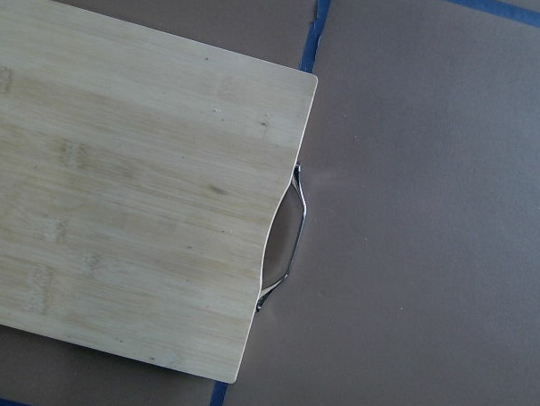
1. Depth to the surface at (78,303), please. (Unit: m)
0.313m.
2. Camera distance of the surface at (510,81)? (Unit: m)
0.308m.
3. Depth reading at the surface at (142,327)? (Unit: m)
0.316m.
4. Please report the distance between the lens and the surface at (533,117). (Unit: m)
0.311m.
